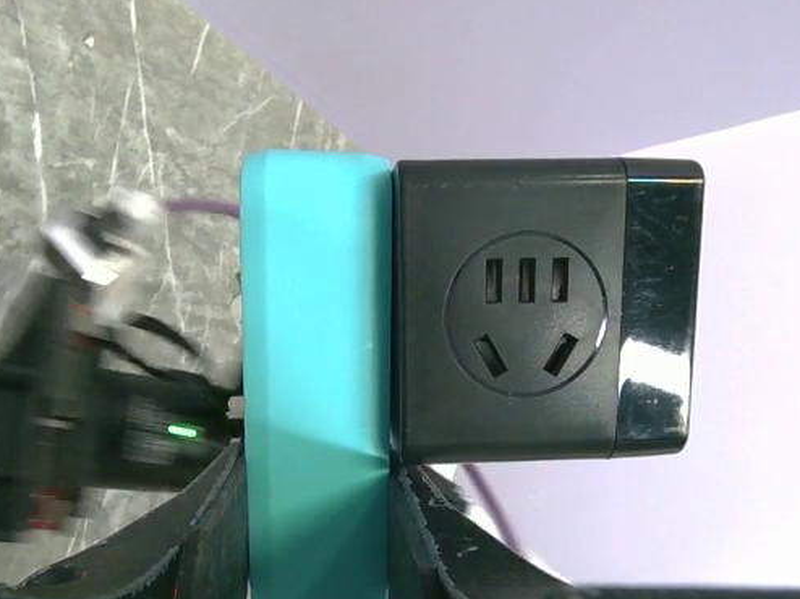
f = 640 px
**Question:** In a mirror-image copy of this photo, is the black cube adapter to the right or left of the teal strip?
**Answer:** left

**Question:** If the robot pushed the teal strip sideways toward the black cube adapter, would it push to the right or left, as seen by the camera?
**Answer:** right

